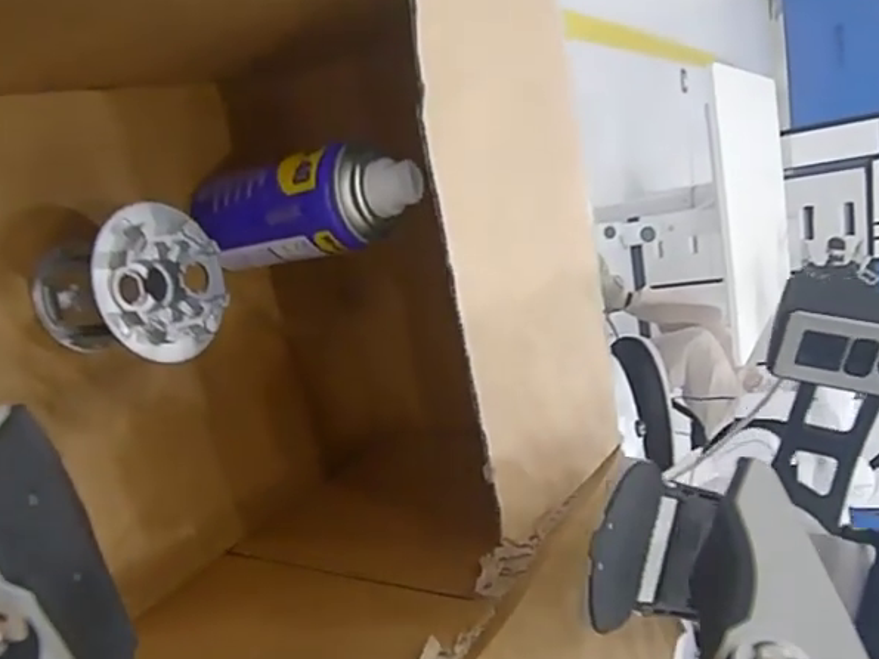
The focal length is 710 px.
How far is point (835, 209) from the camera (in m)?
2.512
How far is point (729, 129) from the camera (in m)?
1.393
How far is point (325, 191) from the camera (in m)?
0.270
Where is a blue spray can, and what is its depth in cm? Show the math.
Pixel: (340, 197)
Opposite edges: (296, 154), (323, 255)
Apparent size = √((323 - 296)² + (255 - 154)²) = 105 px
Physical size ≈ 4.2 cm
Depth = focal length × physical size / apparent size = 710 × 4.2 / 105 = 28.4 cm
